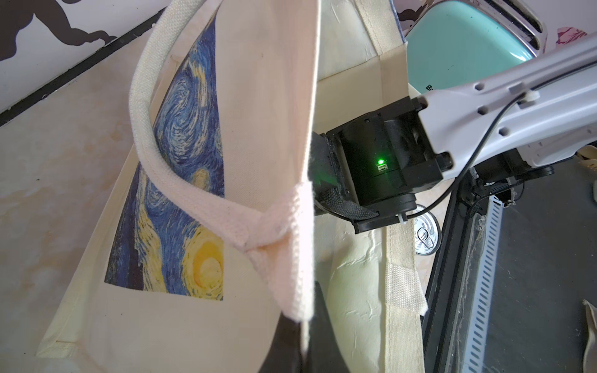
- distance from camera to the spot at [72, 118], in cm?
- Approx. 32.8 centimetres
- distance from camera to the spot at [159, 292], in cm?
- Approx. 19.2 centimetres
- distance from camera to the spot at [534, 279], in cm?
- Approx. 44.2 centimetres
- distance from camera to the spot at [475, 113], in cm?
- Approx. 15.0 centimetres
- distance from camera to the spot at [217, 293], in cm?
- Approx. 15.9 centimetres
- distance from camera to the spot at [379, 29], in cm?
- Approx. 21.4 centimetres
